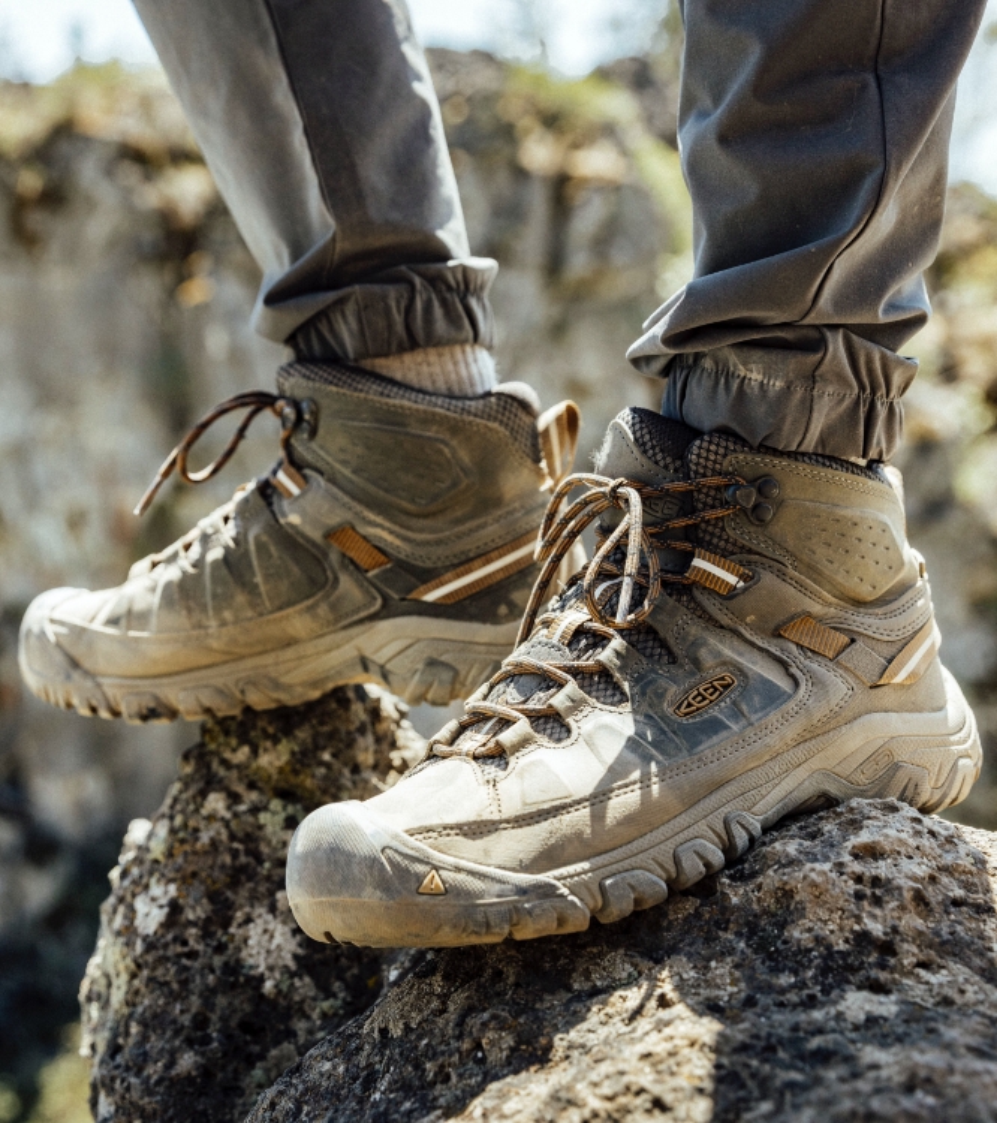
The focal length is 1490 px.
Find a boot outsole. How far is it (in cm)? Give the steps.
Pixel: (653, 852)
Edge pixels: (312, 936), (976, 750)
Span in the image = √((976 − 312)² + (936 − 750)²) = 690 px
Physical span ≈ 27.3 cm
Distance = focal length × physical span ÷ span in the image = 1490 × 27.3 ÷ 690 = 59.0 cm
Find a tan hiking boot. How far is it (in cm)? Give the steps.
Pixel: (659, 704)
Edge pixels: (318, 938), (904, 536)
Span in the image = √((904 − 318)² + (938 − 536)²) = 711 px
Physical span ≈ 29.5 cm
Distance = focal length × physical span ÷ span in the image = 1490 × 29.5 ÷ 711 = 61.8 cm
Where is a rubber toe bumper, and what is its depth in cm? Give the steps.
Pixel: (410, 888)
Edge pixels: (288, 864), (587, 924)
Span in the image = √((587 − 288)² + (924 − 864)²) = 305 px
Physical span ≈ 11.6 cm
Distance = focal length × physical span ÷ span in the image = 1490 × 11.6 ÷ 305 = 56.7 cm
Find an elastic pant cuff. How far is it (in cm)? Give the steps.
Pixel: (788, 405)
Edge pixels: (665, 384), (901, 422)
Span in the image = √((901 − 665)² + (422 − 384)²) = 239 px
Physical span ≈ 10.1 cm
Distance = focal length × physical span ÷ span in the image = 1490 × 10.1 ÷ 239 = 63.0 cm
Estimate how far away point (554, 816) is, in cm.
58.0
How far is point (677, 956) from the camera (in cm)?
57.5
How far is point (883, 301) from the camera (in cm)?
61.1
